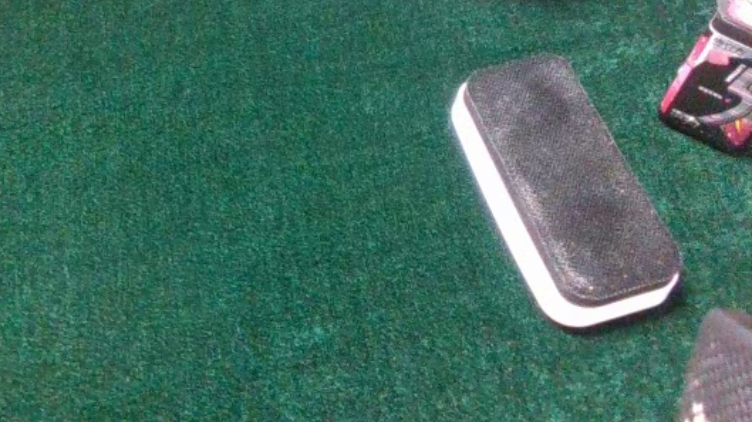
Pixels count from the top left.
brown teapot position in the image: not in frame
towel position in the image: towel not found
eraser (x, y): (566, 188)
